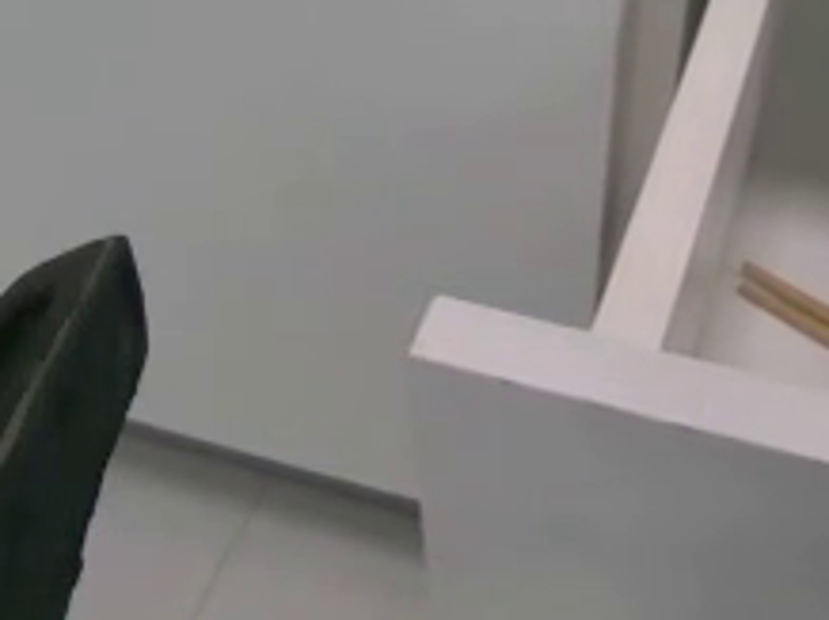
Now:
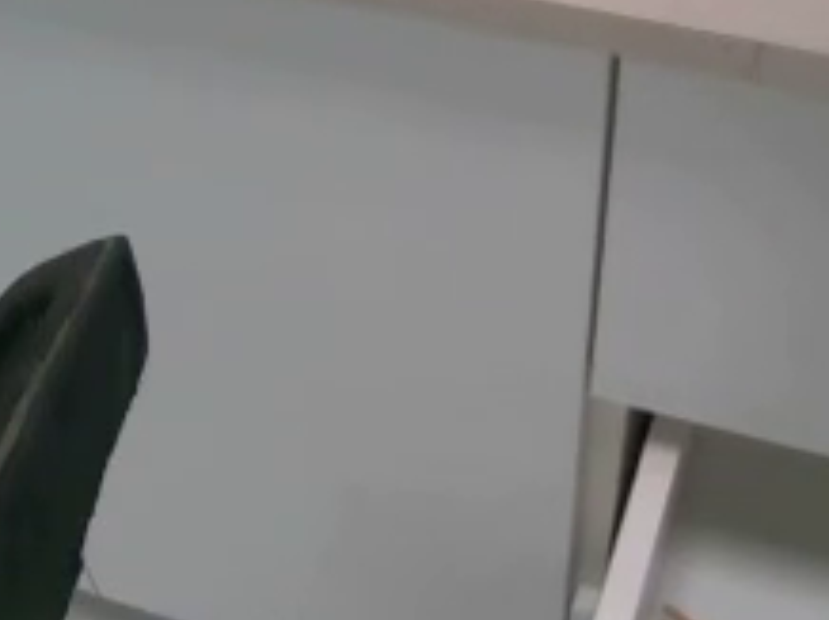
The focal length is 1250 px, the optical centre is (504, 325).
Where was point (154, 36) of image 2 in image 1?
out of view
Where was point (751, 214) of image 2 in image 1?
out of view
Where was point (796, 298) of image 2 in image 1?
out of view
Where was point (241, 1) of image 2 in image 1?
out of view
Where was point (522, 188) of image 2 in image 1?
out of view
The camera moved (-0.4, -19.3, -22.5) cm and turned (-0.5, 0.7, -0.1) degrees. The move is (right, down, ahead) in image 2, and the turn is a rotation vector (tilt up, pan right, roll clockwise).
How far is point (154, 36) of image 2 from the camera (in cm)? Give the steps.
Match in image 1: out of view, so can't triangulate
Depth ≈ 49.9 cm
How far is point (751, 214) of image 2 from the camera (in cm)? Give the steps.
Match in image 1: out of view, so can't triangulate
Depth ≈ 48.3 cm
